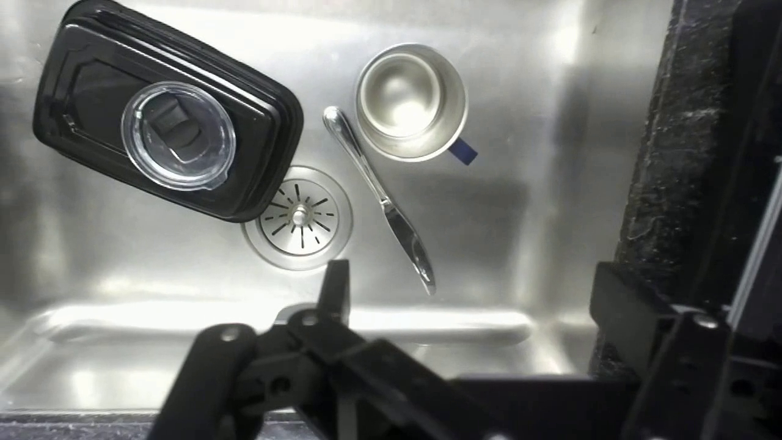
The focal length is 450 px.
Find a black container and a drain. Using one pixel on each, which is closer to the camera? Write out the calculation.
Black container: at (118, 52), depth: about 35.4 cm
Drain: at (297, 234), depth: about 46.9 cm
Comparison: 35.4 < 46.9
Closer: black container
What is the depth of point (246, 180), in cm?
40.1
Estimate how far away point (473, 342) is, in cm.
49.8
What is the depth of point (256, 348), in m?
0.11
